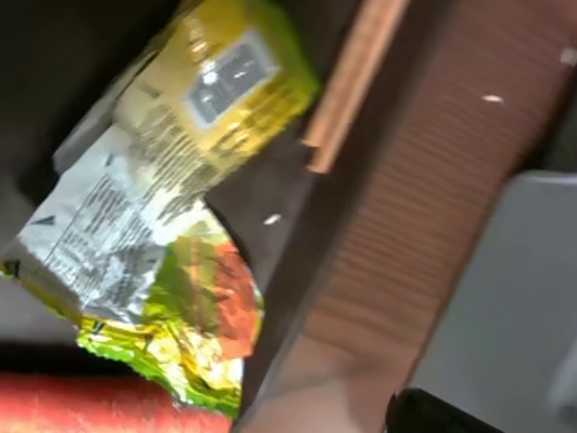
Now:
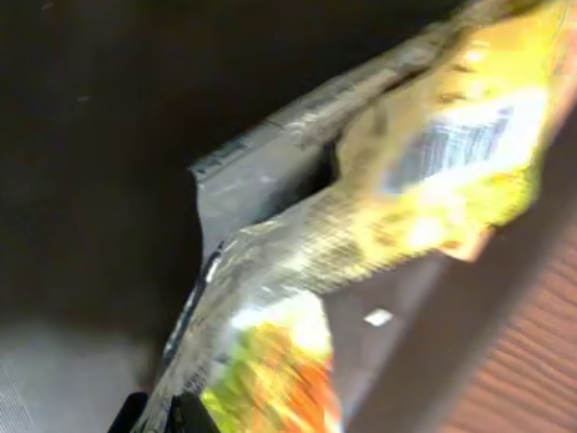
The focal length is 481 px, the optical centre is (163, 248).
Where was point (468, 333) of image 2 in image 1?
[333, 222]
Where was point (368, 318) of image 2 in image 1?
[266, 222]
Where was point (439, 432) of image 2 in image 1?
[327, 302]
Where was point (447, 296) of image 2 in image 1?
[319, 200]
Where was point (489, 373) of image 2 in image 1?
[361, 256]
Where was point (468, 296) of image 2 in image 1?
[332, 198]
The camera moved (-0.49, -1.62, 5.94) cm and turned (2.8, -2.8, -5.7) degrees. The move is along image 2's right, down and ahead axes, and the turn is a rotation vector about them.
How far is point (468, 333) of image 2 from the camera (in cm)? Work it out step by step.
Match in image 1: (333, 222)
Lens distortion: small
Corrected for the turn = (333, 222) rotated by (-2.8, 2.8, 5.7) degrees = (360, 264)
Shift in x = 360 − 468 = -108 px
Pixels from centre = 360 − 163 = 197 px
Depth = (focal length × move right − pixels from centre × move ahead) ÷ shift = (481 × (-0.49) − 197 × 5.94) ÷ (-108) = (-235.69 − 1170.18) ÷ (-108) = -1405.87 ÷ (-108) = 13.0 cm
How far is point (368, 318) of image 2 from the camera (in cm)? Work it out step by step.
Match in image 1: (266, 222)
Lens distortion: small
Corrected for the turn = (266, 222) rotated by (-2.8, 2.8, 5.7) degrees = (292, 257)
Shift in x = 292 − 368 = -76 px
Pixels from centre = 292 − 163 = 129 px
Depth = (focal length × move right − pixels from centre × move ahead) ÷ shift = (481 × (-0.49) − 129 × 5.94) ÷ (-76) = (-235.69 − 766.26) ÷ (-76) = -1001.95 ÷ (-76) = 13.2 cm
